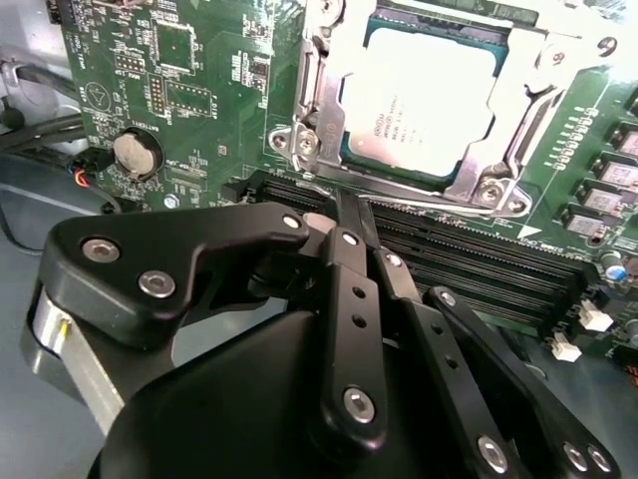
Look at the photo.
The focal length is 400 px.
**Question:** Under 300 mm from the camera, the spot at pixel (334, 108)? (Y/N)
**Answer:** Y

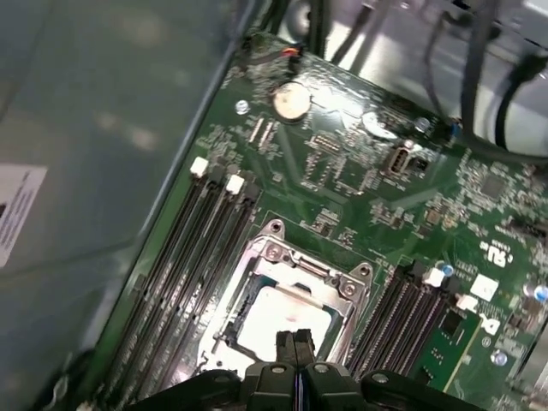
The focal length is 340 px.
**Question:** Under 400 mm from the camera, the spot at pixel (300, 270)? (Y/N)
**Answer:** Y

